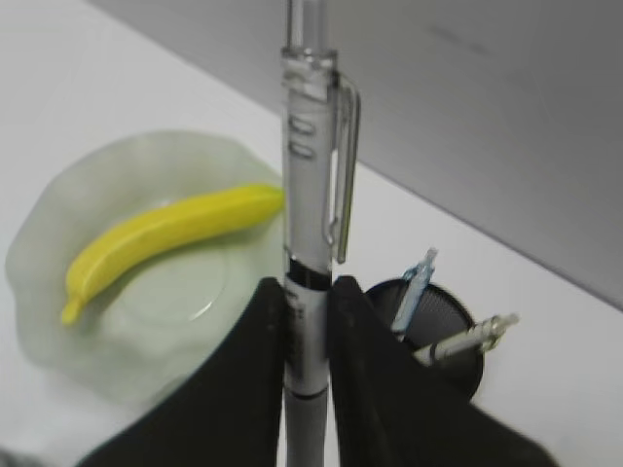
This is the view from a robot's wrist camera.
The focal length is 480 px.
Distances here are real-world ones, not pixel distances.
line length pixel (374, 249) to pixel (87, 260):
22.9 centimetres
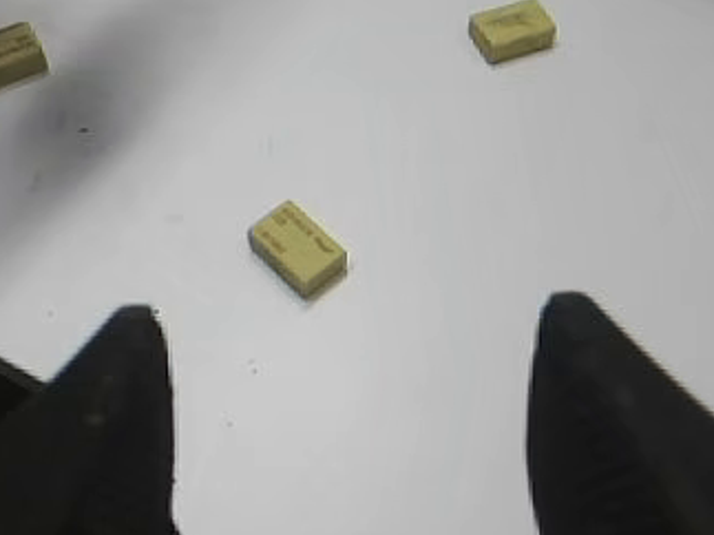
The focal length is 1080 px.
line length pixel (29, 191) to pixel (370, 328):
14.2 centimetres
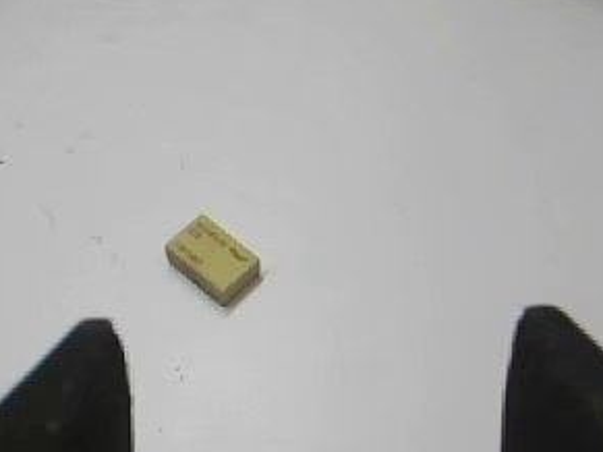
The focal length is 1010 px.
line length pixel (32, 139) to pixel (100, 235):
6.1 centimetres
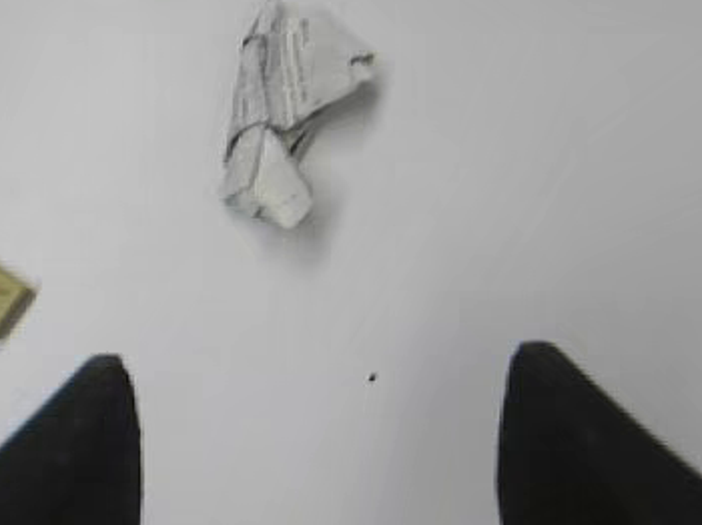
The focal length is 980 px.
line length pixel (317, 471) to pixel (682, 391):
12.6 centimetres
